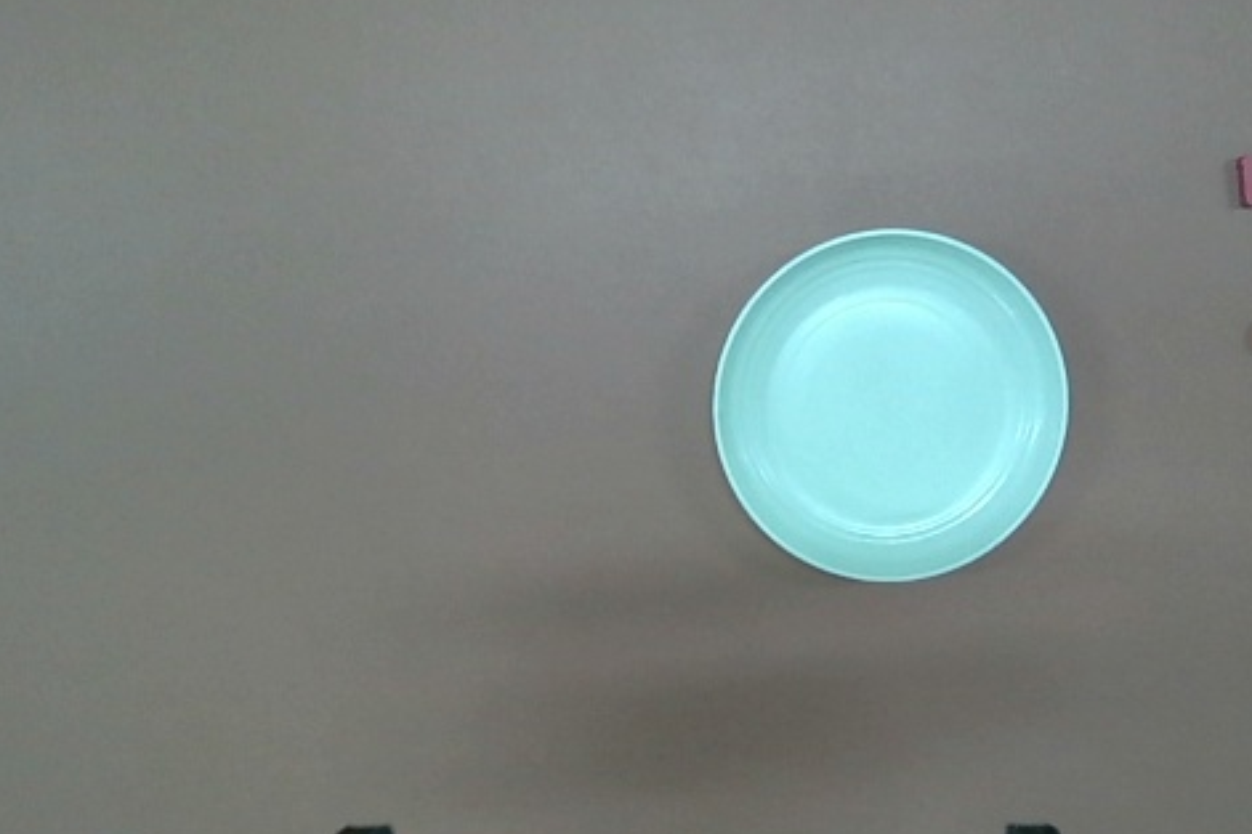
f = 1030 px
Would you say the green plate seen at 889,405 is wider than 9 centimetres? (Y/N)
Y.
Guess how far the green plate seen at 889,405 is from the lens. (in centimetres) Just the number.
59.0
